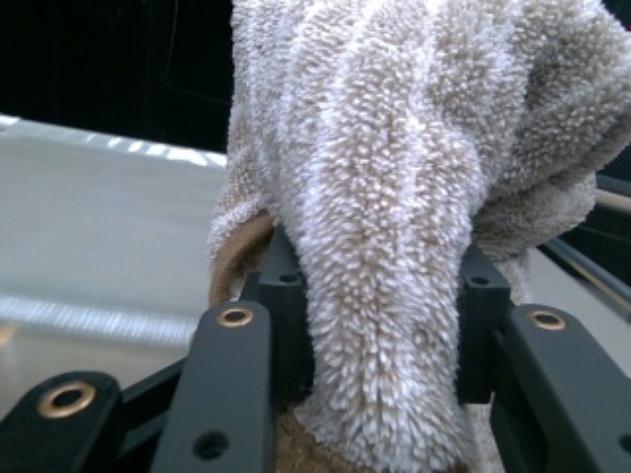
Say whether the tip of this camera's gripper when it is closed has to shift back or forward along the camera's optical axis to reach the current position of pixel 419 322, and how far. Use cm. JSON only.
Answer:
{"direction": "back", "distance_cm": 4.2}

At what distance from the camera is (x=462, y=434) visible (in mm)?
71

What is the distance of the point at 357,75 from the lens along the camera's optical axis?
0.241ft

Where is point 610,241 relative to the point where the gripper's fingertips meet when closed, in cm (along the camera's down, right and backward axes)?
(1.2, 107.7, -142.3)

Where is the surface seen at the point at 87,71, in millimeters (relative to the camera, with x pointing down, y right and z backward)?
(-512, -706, -1347)

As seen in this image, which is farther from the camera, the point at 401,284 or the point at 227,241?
the point at 227,241

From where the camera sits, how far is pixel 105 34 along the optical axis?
1336 millimetres

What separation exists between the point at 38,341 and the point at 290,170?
1.421ft

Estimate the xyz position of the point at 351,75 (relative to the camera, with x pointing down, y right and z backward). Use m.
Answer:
(-0.028, 0.006, -0.074)

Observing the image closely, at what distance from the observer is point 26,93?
1.25 m

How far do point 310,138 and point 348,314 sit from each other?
0.103ft

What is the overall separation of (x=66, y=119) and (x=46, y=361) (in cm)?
120.8

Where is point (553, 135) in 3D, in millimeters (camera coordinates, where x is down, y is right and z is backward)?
(-20, 46, -81)

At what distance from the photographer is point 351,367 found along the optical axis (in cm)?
7.0

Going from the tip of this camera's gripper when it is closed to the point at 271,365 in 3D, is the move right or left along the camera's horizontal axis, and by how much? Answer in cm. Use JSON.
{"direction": "left", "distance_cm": 1.9}

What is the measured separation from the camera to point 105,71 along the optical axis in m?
1.38

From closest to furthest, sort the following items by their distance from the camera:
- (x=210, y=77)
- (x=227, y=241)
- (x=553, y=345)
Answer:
1. (x=553, y=345)
2. (x=227, y=241)
3. (x=210, y=77)

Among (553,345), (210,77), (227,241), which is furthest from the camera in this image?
(210,77)

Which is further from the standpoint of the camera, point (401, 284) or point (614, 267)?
point (614, 267)

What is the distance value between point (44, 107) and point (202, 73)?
1.606 ft

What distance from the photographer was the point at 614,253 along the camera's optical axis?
1527 millimetres

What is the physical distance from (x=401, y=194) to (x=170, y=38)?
1574 mm

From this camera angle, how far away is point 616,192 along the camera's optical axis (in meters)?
1.05

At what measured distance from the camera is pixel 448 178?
71 mm

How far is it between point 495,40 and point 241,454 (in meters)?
0.07

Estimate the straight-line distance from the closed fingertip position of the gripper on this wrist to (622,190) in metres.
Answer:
1.24
